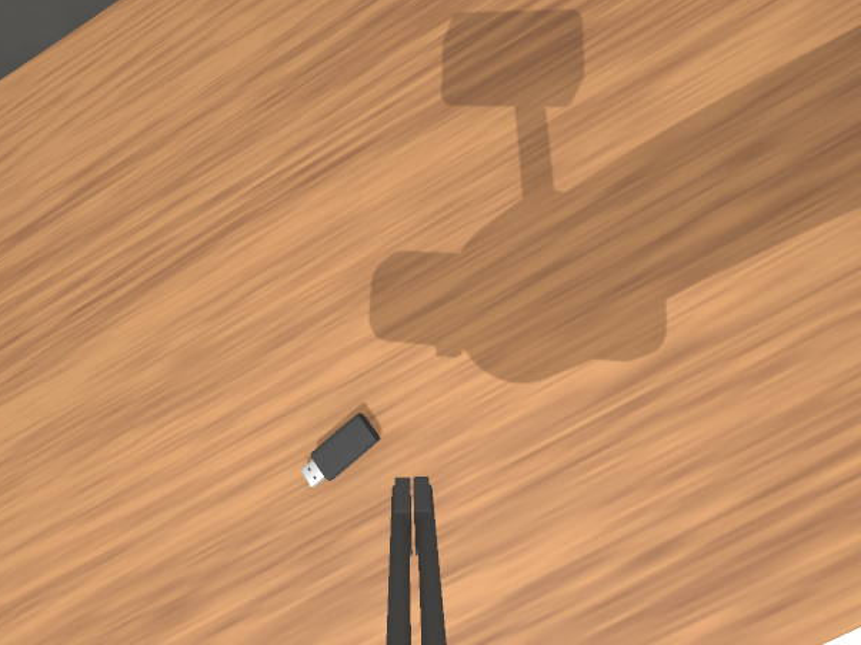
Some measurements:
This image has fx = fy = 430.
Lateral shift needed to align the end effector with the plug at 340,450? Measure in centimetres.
3.7 to the left
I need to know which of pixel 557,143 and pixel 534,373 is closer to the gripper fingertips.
pixel 534,373
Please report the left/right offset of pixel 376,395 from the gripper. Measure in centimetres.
1.8 to the left
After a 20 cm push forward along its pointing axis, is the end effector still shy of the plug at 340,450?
no
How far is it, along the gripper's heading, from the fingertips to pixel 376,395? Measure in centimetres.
10.2
